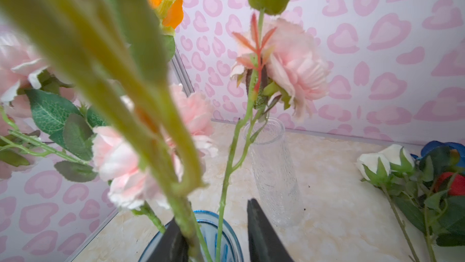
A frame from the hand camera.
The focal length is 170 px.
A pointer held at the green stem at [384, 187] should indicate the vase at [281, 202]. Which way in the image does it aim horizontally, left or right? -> Left
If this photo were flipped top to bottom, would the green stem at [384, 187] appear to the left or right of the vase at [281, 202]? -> Right
